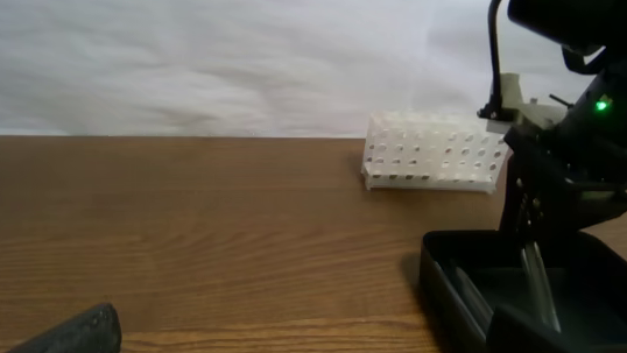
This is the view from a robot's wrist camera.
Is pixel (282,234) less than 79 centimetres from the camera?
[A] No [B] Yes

[B] Yes

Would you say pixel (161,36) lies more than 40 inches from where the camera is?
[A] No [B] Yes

[A] No

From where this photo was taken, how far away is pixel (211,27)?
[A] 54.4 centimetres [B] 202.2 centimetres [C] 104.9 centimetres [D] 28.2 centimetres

[A] 54.4 centimetres

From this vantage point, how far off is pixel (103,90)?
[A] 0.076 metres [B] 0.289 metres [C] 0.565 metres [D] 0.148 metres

[C] 0.565 metres

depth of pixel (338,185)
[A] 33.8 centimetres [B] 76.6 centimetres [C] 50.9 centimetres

[C] 50.9 centimetres

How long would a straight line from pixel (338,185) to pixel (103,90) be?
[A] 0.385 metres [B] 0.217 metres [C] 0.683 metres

[A] 0.385 metres

